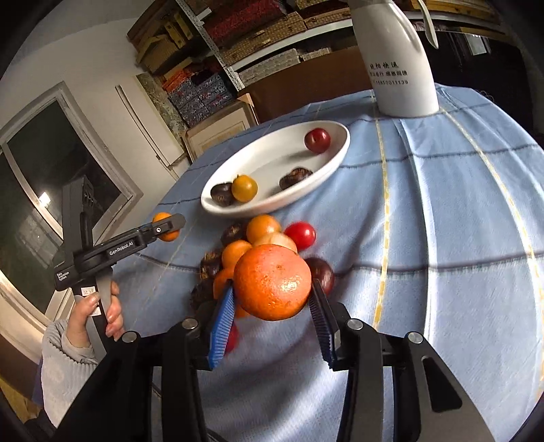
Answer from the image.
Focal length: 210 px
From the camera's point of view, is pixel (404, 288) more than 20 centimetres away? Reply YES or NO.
NO

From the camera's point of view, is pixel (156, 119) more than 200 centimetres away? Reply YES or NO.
NO

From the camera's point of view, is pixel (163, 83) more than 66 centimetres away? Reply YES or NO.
YES

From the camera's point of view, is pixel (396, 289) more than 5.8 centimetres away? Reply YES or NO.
YES

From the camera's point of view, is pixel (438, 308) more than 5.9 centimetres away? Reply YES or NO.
YES

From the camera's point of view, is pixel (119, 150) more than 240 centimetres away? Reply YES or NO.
NO

